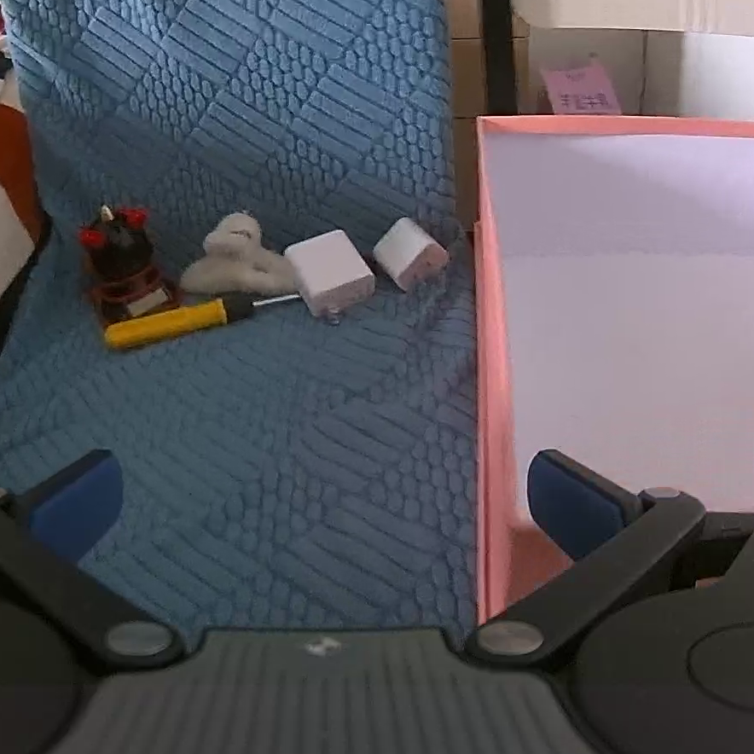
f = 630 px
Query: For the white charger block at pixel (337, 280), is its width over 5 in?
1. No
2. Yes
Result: 1.
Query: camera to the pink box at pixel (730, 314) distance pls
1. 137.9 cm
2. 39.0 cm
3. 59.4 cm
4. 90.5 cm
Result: 2.
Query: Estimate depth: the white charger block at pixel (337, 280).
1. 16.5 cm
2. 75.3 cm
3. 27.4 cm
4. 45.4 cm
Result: 4.
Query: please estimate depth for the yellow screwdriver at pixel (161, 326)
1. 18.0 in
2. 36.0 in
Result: 1.
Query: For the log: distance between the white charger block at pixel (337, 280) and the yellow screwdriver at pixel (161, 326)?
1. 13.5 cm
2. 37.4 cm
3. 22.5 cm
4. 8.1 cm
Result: 1.
